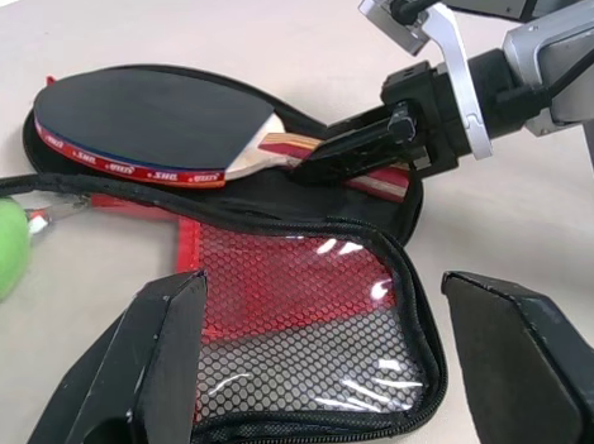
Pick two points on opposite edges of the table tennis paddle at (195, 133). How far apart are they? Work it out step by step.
Physical size: about 18.3 cm
Edge pixels: (35, 107), (310, 153)
Size in pixels = sqrt((310 - 35)^2 + (153 - 107)^2) = 279 px
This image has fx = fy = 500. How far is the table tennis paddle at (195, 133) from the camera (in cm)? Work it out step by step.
Distance from the camera = focal length * physical size / size in pixels = 500 * 18.3 / 279 = 32.8 cm
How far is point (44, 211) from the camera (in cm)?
29.0
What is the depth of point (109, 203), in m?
0.29
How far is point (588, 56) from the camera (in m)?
0.24
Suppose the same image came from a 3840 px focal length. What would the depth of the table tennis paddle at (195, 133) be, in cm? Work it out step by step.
Distance from the camera = focal length * physical size / size in pixels = 3840 * 18.3 / 279 = 251.9 cm
